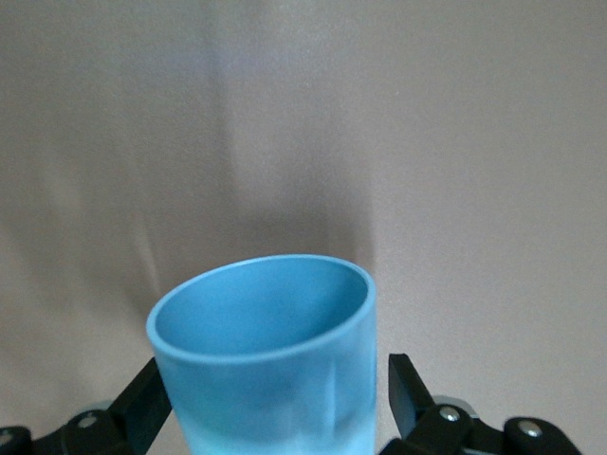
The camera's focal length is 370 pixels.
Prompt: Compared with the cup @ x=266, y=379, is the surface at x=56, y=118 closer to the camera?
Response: no

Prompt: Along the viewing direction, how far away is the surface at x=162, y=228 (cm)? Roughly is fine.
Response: 16 centimetres

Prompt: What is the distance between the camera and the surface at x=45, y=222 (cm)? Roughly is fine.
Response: 15 centimetres

